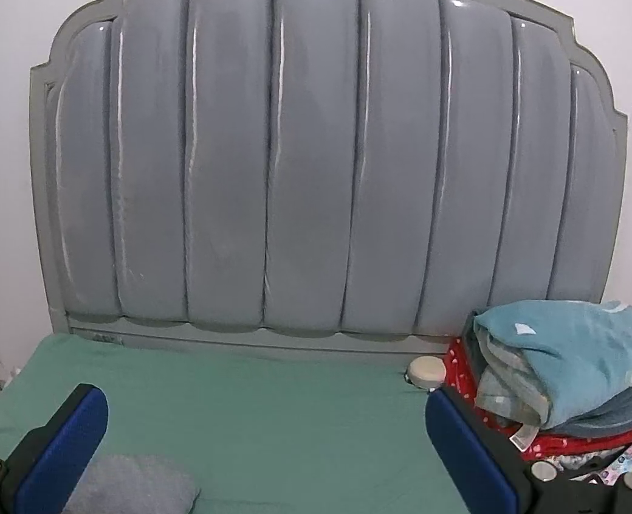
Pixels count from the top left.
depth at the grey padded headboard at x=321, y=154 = 68 cm
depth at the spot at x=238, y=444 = 56 cm
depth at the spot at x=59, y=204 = 68 cm
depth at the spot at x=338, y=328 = 78 cm
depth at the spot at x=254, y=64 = 63 cm
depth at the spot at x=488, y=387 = 57 cm
